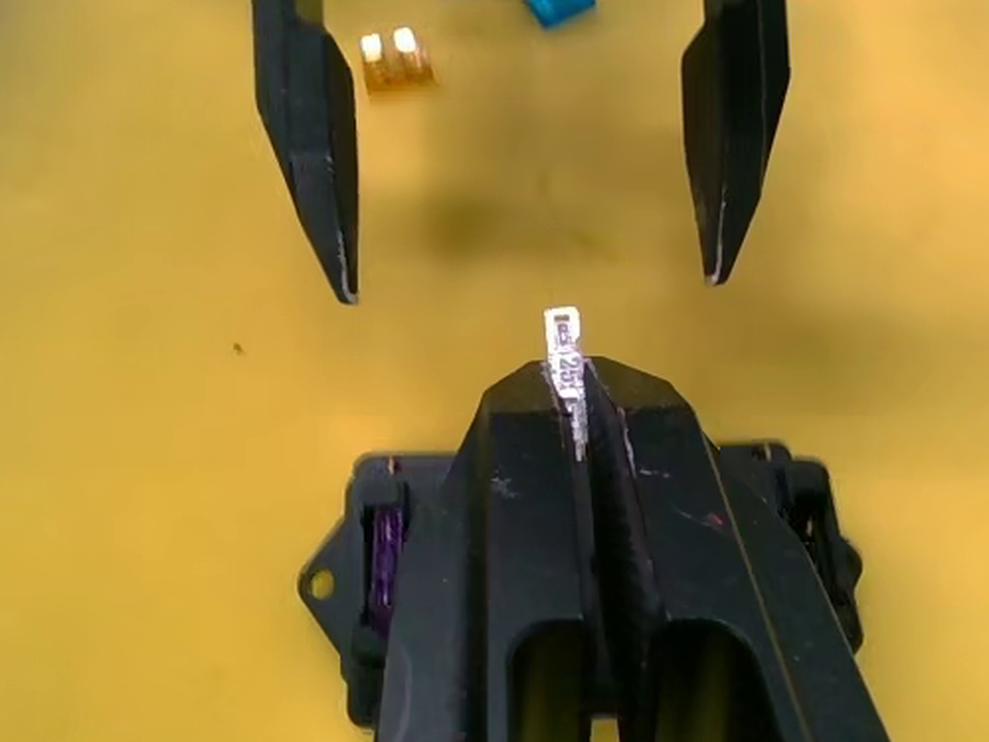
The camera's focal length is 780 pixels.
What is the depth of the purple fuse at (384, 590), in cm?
13.3
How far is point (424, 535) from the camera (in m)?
0.067
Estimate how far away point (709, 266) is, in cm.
15.4
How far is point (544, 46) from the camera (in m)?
0.222
